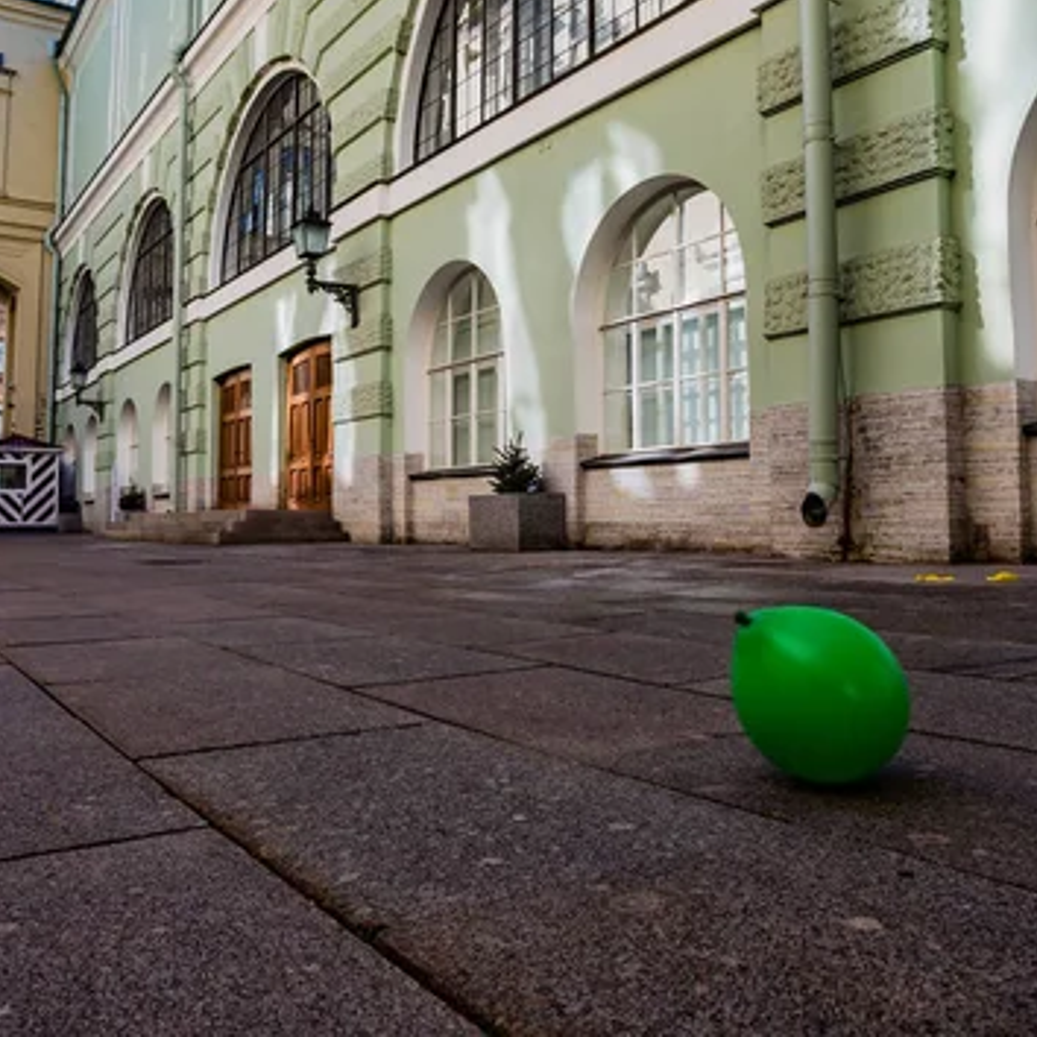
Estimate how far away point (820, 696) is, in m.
1.617
